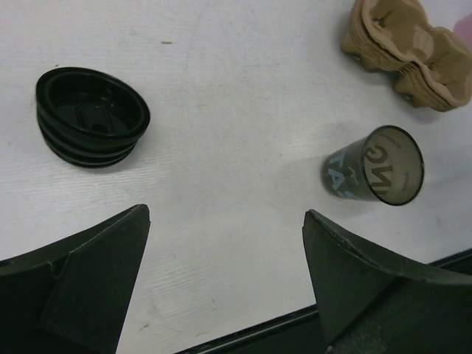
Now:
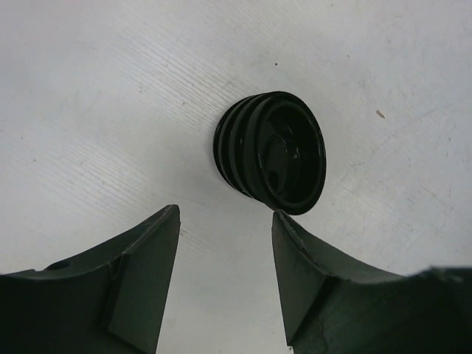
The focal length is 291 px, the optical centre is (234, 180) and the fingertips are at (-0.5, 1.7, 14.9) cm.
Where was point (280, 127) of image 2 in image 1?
[77, 98]
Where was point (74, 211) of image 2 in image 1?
out of view
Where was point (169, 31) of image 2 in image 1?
out of view
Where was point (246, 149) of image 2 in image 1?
[58, 129]
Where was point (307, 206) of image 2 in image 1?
[144, 124]
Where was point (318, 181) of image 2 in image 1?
[140, 105]
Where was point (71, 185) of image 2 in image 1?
out of view
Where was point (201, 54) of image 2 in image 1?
out of view
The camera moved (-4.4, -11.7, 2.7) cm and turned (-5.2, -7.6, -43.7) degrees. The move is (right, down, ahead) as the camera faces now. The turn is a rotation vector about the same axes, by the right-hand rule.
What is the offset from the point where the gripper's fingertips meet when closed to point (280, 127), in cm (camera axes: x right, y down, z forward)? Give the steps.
In image 1: (77, 98)
Lens distortion: small
Without the rotation = (77, 98) rotated by (5.2, 7.6, 43.7) degrees = (222, 2)
Shift in y = 2 - 127 = -125 px
Pixels from centre = 2 - 180 = -178 px
Depth = (focal length × move down - pixels from centre × move ahead) / shift = (291 × (-11.7) - (-178) × 2.7) / (-125) = (-3404.7 - (-480.6)) / (-125) = -2924.1 / (-125) = 23.4 cm
Right of the camera = (x - centre x) × depth / focal length = (280 - 234) × 23.4 / 291 = 3.7 cm
Down from the camera = (y - centre y) × depth / focal length = (127 - 180) × 23.4 / 291 = -4.3 cm
From the fingertips = (right, down, depth) - fingertips = (3.7, -4.3, 23.4) - (-0.5, 1.7, 14.9) = (4.2, -6.0, 8.5) cm
Is that point where the fingertips would close? no
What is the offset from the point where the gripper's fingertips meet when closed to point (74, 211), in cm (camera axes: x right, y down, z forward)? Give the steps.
In image 1: out of view, so can't triangulate
Depth ≈ 26.5 cm
Right of the camera = (x - centre x) × depth / focal length = (74 - 234) × 26.5 / 291 = -14.6 cm
Down from the camera = (y - centre y) × depth / focal length = (211 - 180) × 26.5 / 291 = 2.8 cm
From the fingertips = (right, down, depth) - fingertips = (-14.6, 2.8, 26.5) - (-0.5, 1.7, 14.9) = (-14.1, 1.1, 11.6) cm
Is that point where the fingertips would close? no
